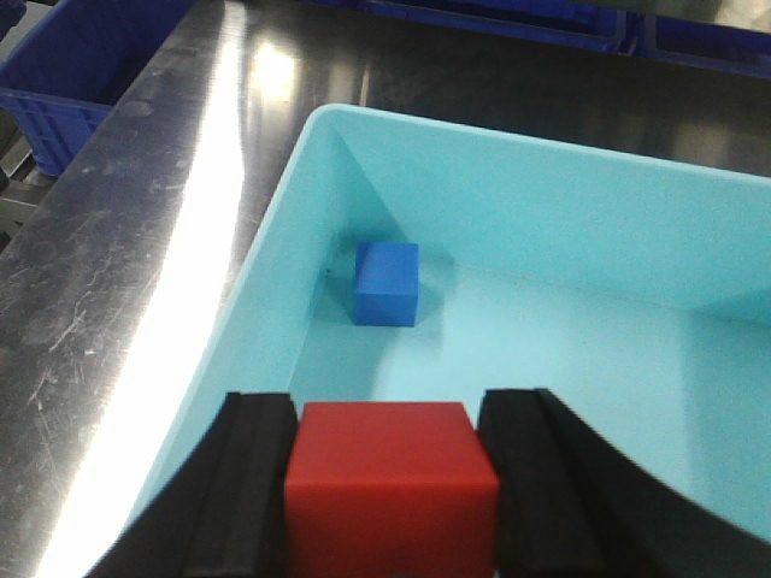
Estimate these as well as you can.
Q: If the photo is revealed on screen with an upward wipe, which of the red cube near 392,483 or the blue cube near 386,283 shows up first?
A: the red cube
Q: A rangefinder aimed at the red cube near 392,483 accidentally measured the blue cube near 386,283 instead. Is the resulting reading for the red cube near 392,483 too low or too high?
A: too high
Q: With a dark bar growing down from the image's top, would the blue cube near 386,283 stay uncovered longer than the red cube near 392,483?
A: no
